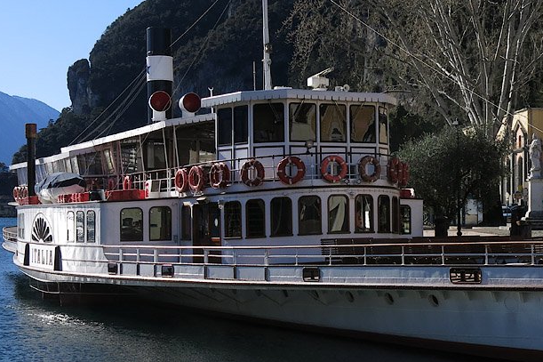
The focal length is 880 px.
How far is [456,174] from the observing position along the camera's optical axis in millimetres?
41676

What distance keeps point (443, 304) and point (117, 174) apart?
14.5 m

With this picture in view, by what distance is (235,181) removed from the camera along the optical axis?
925 inches

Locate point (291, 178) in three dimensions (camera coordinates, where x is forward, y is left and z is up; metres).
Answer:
(22.39, -0.50, 0.07)

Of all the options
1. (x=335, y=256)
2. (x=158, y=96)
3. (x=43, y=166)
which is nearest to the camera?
(x=335, y=256)

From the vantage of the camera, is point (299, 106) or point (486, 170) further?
point (486, 170)

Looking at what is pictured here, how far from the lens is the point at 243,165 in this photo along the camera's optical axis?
22.9 m

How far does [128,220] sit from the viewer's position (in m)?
27.6

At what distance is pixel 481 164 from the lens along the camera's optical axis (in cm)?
4166

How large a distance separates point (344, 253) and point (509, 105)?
85.4ft

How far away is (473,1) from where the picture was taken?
4185 cm

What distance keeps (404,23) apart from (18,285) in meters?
27.3

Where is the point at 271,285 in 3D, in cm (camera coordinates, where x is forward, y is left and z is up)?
(2196, -1, -262)

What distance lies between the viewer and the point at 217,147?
79.8 feet

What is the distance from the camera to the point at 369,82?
5691 cm

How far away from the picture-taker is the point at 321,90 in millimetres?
23448

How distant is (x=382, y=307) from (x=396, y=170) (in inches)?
178

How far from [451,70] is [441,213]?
25.3ft

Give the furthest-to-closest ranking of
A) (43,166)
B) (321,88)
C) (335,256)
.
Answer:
(43,166)
(321,88)
(335,256)

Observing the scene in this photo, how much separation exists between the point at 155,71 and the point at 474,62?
30354 mm

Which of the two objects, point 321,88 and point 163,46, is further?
point 163,46

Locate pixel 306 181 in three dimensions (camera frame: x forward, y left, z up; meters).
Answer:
(22.60, -0.90, -0.02)

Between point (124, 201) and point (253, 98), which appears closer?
point (253, 98)
